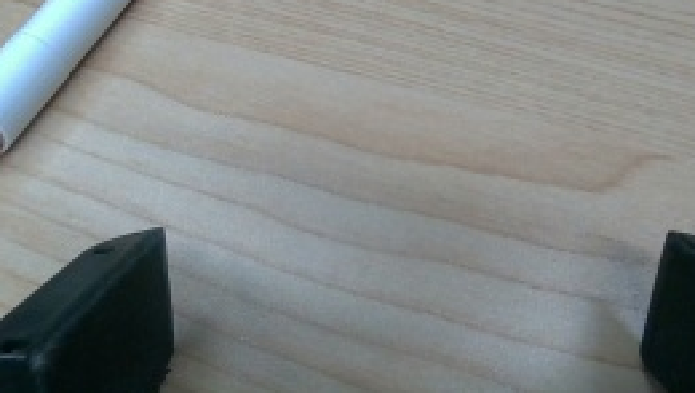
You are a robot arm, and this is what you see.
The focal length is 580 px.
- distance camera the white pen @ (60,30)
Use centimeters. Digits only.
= 12.7
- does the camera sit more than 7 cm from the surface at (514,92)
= Yes
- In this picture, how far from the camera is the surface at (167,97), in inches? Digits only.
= 5.1
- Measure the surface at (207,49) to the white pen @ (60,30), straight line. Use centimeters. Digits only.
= 3.1
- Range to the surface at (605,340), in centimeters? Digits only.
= 10.5
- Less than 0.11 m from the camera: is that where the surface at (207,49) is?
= No
